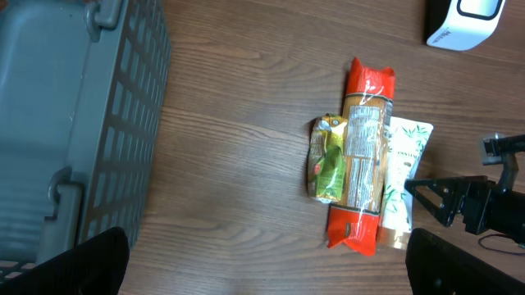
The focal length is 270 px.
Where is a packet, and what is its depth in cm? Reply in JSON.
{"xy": [326, 164], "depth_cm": 38.9}
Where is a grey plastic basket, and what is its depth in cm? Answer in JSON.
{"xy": [88, 177], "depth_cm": 17.6}
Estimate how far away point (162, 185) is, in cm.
41.5
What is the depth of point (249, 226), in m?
0.42
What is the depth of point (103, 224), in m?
0.22
